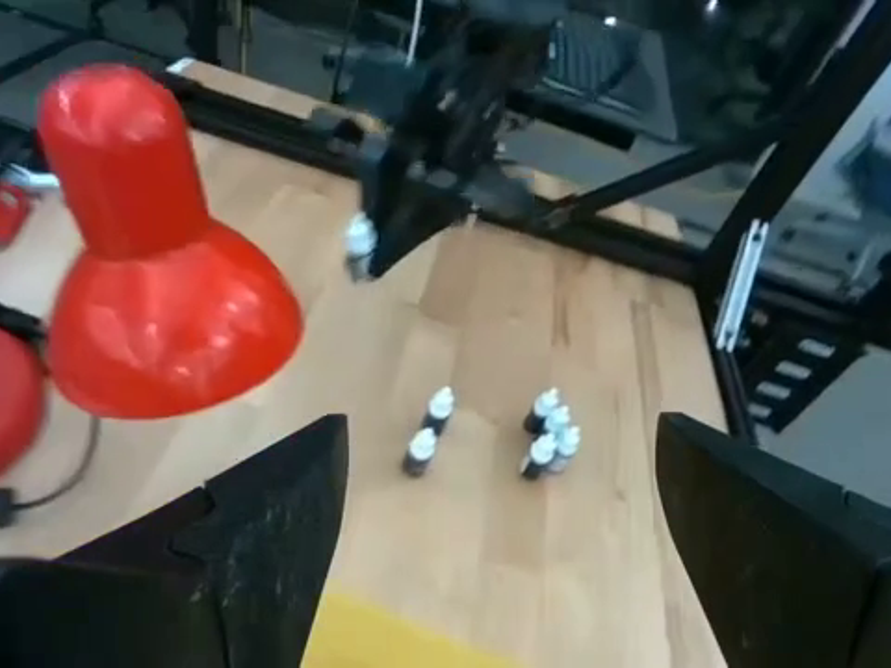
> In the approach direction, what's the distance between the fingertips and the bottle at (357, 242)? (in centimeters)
~31.9cm.
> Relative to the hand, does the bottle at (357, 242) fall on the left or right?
Left.
